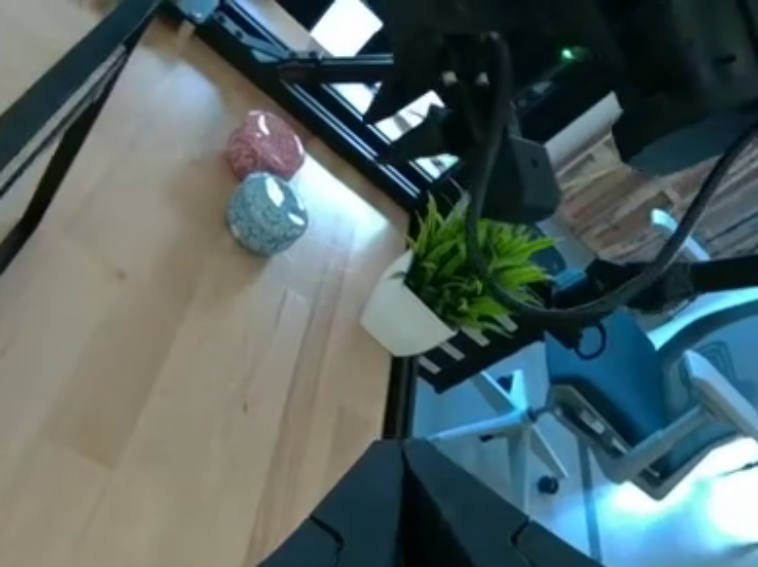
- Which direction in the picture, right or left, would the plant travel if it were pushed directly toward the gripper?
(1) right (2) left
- 2
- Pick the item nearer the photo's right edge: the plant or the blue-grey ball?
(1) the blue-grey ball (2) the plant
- 2
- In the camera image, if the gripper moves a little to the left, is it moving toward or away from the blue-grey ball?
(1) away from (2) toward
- 2
